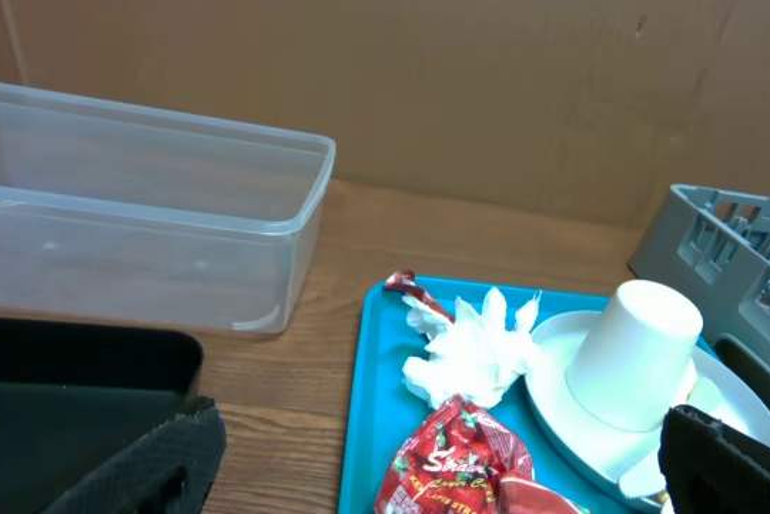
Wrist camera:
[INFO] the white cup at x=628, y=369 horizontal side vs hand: Right
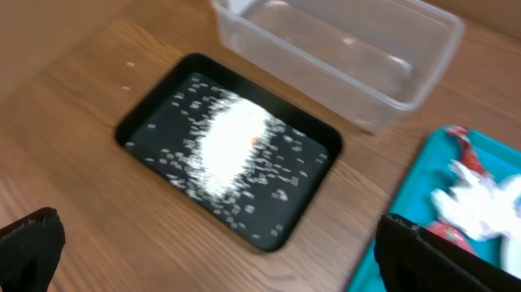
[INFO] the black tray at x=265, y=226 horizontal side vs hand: Right
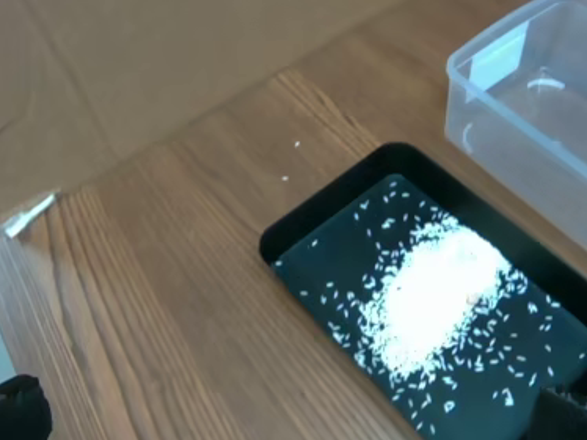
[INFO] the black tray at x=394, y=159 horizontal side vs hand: Right
